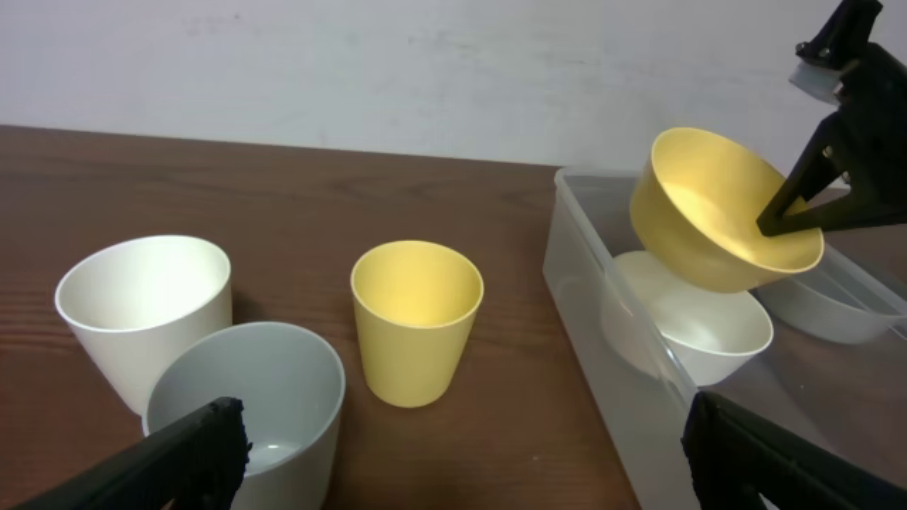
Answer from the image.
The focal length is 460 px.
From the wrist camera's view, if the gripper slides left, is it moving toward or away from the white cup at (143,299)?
Toward
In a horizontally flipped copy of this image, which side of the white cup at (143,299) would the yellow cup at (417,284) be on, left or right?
Left
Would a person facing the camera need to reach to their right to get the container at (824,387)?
No
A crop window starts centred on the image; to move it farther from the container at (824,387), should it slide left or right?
Left
